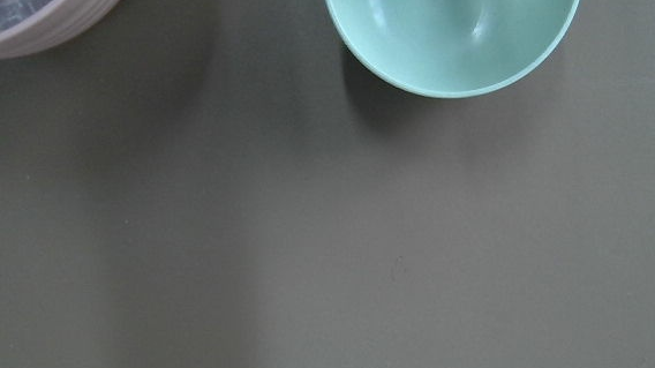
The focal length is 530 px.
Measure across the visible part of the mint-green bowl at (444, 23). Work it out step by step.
Real size ≈ 12.0 cm
Edges: (336, 24), (569, 24)
Size in pixels = 569 − 336 = 233 px
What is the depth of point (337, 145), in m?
0.336
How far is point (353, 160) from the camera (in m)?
0.336
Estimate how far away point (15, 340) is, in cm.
34.0
